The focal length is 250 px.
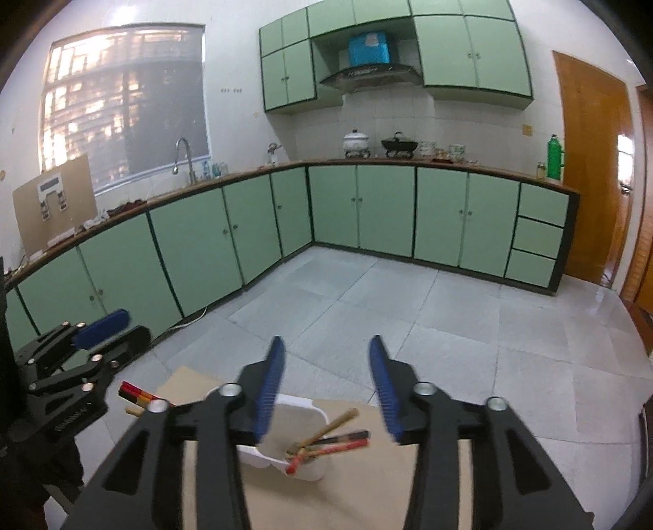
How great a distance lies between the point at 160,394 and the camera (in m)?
0.39

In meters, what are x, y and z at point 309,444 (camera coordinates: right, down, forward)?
(-0.015, 0.150, 0.188)

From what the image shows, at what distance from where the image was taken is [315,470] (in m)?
0.23

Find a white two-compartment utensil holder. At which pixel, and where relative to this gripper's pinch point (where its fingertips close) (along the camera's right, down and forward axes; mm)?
[302,420], offset (-28, 126, 122)

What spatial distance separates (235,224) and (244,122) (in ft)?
3.91

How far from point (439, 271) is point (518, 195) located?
0.83m

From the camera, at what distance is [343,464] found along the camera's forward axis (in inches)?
11.05

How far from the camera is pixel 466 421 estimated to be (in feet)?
0.22

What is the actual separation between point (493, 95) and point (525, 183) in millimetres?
682

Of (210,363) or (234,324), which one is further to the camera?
(234,324)

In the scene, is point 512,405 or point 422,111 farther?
point 422,111

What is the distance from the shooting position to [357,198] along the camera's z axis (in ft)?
6.24

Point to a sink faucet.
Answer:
(192, 177)

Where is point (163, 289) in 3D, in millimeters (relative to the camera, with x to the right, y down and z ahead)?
(-934, 68, 1212)

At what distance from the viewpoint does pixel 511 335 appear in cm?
107.6

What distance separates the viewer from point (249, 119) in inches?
77.12

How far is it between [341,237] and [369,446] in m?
1.97

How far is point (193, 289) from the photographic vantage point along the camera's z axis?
1385 mm

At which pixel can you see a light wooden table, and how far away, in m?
[367,489], 0.241 m

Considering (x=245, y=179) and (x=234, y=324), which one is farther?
(x=245, y=179)
